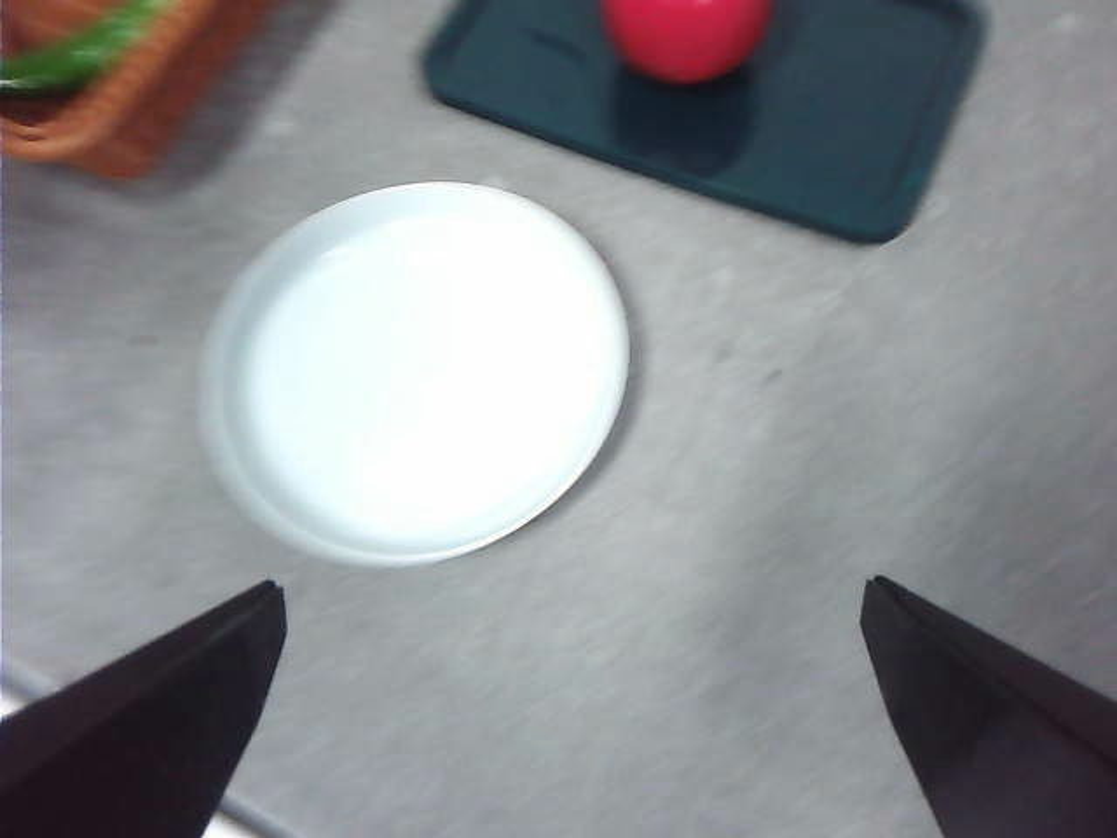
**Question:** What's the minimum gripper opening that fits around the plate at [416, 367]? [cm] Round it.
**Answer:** 20 cm.

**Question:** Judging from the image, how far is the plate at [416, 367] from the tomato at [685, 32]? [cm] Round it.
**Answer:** 20 cm.

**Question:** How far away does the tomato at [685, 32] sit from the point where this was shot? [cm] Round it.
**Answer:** 36 cm.

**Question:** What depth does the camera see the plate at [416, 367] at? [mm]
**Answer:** 362 mm.

